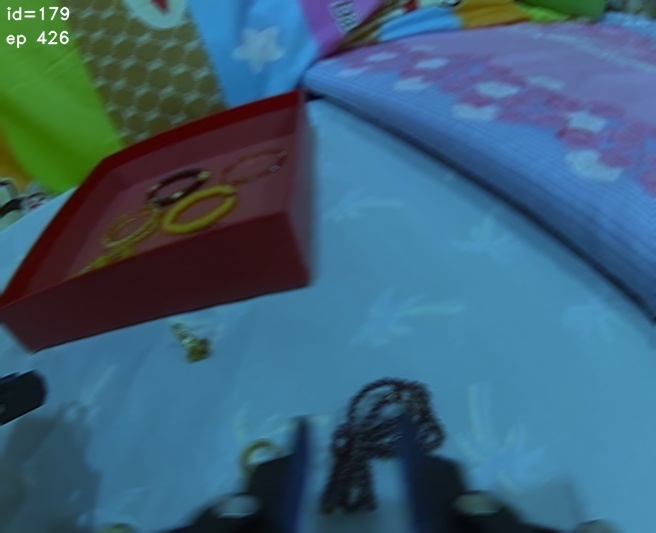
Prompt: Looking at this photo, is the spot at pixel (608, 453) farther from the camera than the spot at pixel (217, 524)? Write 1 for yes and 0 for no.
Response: 1

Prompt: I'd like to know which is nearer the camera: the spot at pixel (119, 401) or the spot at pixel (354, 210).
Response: spot at pixel (119, 401)

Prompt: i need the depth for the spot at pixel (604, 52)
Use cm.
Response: 39.1

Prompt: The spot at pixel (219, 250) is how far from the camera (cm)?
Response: 20.1

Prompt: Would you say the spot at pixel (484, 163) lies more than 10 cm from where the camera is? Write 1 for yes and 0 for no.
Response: 1

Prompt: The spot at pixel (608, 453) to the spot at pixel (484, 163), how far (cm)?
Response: 18.5

